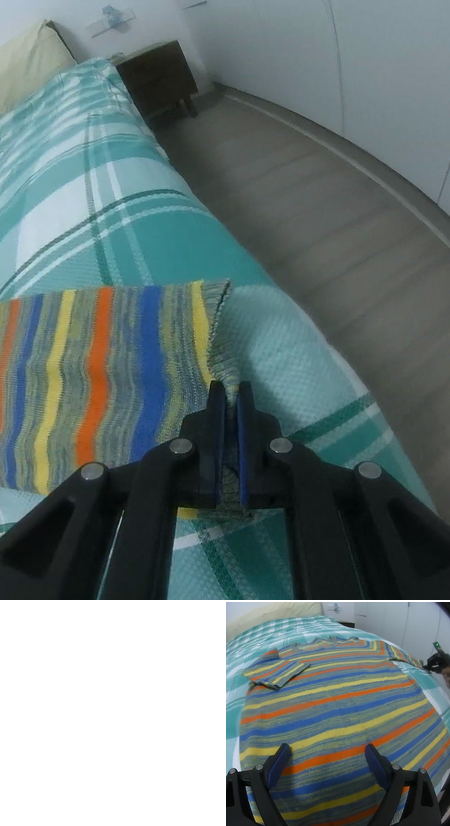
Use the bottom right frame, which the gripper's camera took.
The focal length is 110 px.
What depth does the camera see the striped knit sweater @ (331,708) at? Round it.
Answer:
approximately 14 centimetres
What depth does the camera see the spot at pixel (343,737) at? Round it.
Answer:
approximately 12 centimetres
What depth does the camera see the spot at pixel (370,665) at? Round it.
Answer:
approximately 22 centimetres
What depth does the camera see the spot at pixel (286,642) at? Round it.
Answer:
approximately 32 centimetres
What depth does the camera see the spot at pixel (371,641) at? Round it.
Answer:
approximately 33 centimetres
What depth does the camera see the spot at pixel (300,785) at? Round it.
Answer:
approximately 8 centimetres
